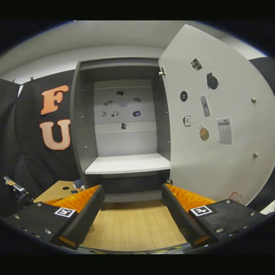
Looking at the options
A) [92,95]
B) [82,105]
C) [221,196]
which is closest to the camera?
[221,196]

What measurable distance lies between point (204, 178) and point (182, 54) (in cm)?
36.2

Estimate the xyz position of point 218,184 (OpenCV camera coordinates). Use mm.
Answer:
(160, 102, 181)

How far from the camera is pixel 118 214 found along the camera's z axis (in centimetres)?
49.3

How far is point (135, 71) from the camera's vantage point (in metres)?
0.54

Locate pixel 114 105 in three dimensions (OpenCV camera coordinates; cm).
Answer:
(-14.1, -22.4, 70.4)

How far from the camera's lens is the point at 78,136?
1.448 feet

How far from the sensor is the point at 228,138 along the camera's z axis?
160 mm

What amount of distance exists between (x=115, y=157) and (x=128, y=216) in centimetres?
38.9

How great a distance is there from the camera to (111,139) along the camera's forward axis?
0.73 m

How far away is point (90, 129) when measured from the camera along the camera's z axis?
0.60 meters

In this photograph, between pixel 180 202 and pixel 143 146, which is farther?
pixel 143 146

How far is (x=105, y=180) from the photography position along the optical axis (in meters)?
0.73

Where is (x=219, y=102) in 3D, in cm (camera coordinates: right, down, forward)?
(14.4, -7.0, 16.8)

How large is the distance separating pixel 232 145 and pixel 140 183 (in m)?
0.64

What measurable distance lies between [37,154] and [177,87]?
1086 mm

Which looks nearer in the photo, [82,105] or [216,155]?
[216,155]

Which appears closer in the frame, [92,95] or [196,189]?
[196,189]

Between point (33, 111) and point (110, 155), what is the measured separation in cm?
78.3

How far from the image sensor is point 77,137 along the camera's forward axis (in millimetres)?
428

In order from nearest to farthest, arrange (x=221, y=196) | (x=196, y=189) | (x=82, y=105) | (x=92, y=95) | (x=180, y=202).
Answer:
1. (x=180, y=202)
2. (x=221, y=196)
3. (x=196, y=189)
4. (x=82, y=105)
5. (x=92, y=95)

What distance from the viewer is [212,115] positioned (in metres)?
0.20

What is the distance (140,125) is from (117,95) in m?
0.25
